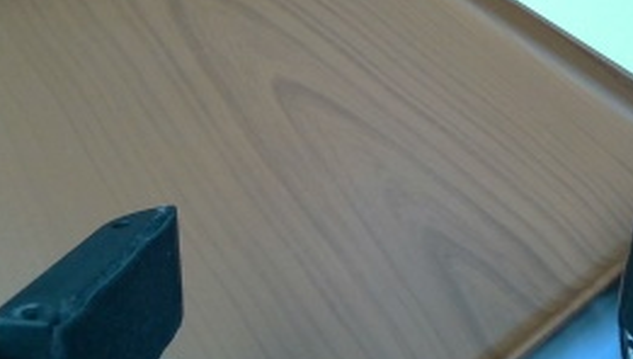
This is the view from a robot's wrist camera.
distance from camera to point column 474, row 275? Tell me briefly.
=> 17.0 centimetres from the camera.
Is it point column 214, row 137 or point column 214, row 331 that's closer to the camera? Tell me briefly.
=> Pretty sure it's point column 214, row 331.
Depth to point column 605, row 151, please. Tell me briefly.
=> 20.1 centimetres or so.
Would you say point column 158, row 258 is behind point column 13, row 282, depth-wise, from the camera's view?
=> no
Estimate how far from the lens point column 98, row 83 is. Tell me briefly.
=> 23.8 centimetres.
